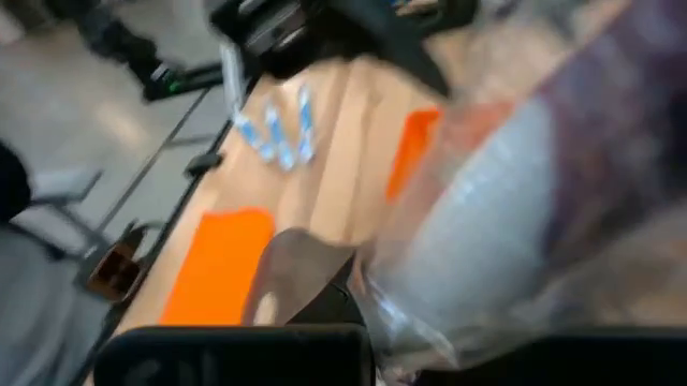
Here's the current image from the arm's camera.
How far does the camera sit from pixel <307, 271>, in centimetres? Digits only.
25.9
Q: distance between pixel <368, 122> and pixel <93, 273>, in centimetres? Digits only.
33.2
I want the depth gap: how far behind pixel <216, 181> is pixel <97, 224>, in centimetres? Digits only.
150.4
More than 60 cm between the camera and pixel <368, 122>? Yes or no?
No.
